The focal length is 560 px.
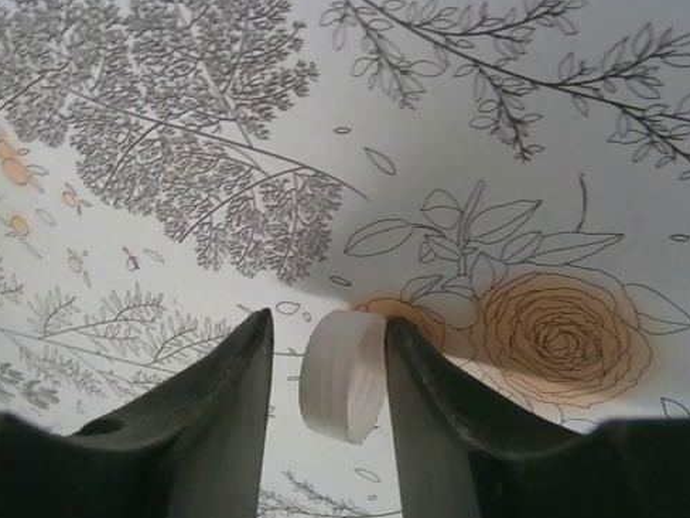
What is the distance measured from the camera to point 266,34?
0.406 feet

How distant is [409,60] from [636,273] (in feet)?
0.212

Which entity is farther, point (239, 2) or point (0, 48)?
point (0, 48)

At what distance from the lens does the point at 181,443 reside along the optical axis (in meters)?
0.064

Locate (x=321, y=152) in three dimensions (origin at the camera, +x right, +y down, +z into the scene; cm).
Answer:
(-0.6, -2.6, 13.3)

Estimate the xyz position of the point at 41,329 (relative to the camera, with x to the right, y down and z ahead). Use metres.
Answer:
(-0.129, 0.030, 0.233)

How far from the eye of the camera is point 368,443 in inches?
7.05

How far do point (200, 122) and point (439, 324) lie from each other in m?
0.081

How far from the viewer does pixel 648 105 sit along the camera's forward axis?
10.0 centimetres

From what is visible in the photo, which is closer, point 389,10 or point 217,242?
point 389,10

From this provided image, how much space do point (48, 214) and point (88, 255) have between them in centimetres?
2.0

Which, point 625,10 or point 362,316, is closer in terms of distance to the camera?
point 625,10

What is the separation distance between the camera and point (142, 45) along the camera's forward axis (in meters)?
0.139

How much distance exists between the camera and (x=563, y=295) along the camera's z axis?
12.5cm

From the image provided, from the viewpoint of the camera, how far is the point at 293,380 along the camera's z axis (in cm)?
17.9

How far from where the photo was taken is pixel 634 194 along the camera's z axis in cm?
10.8

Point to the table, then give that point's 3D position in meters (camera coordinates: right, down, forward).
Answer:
(559, 87), at (0.040, -0.032, 0.104)
